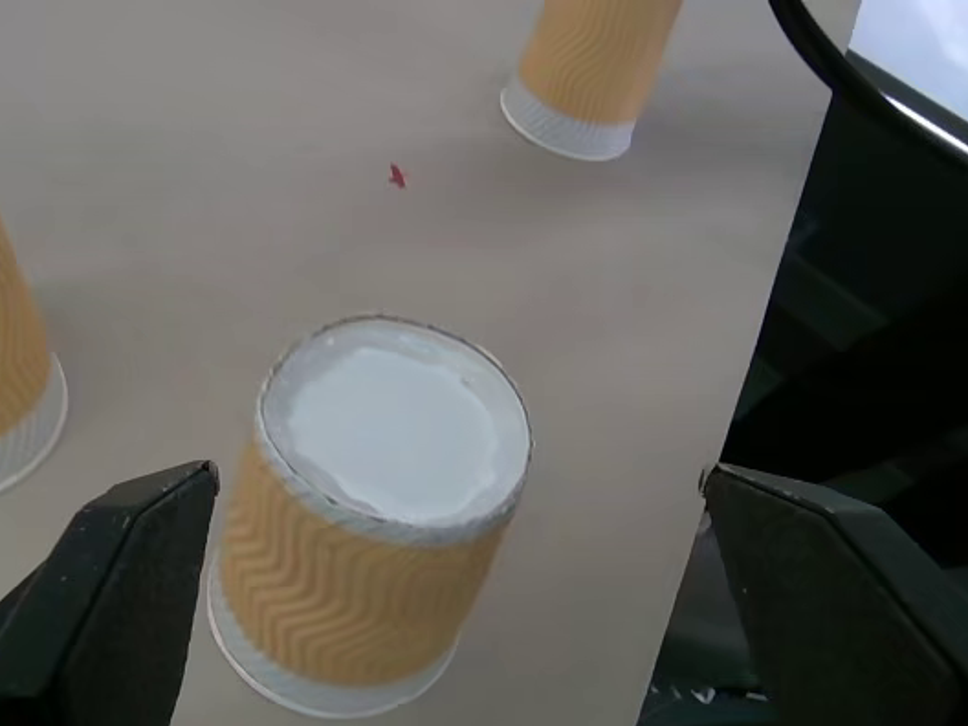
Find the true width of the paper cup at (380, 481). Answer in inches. 2.2 inches
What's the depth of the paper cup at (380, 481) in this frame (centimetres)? 12.9 centimetres
